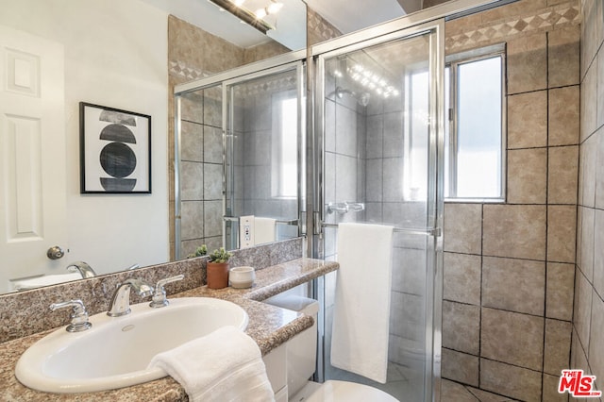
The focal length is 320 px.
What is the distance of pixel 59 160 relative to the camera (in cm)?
89

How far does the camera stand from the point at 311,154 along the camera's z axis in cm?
178

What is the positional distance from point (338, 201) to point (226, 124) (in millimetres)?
724

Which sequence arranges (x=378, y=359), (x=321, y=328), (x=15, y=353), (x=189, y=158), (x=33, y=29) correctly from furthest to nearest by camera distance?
(x=321, y=328) → (x=378, y=359) → (x=189, y=158) → (x=33, y=29) → (x=15, y=353)

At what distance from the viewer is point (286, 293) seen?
5.32 ft

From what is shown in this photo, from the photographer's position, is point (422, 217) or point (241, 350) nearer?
point (241, 350)

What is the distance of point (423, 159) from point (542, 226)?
100 cm

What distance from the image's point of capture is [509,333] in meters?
1.97

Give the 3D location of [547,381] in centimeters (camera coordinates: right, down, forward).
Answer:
(144, 106, 186)

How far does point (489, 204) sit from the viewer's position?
79.7 inches

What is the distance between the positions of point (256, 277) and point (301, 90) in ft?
3.44

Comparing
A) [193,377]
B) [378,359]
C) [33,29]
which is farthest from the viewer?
[378,359]

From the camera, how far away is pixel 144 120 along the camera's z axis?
1.09m

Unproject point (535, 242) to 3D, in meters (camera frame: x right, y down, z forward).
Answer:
(1.39, 0.25, 1.89)

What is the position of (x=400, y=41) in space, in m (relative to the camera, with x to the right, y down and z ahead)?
(0.47, -0.76, 1.53)

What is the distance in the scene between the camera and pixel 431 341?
1468 mm

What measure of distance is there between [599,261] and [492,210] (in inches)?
32.6

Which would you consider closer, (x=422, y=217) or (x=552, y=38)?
(x=422, y=217)

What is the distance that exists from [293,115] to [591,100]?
1.39m

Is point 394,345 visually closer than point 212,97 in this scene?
No

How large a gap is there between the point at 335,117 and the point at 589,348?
155cm

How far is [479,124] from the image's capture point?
216 centimetres

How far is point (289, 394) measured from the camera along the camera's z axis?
130 centimetres
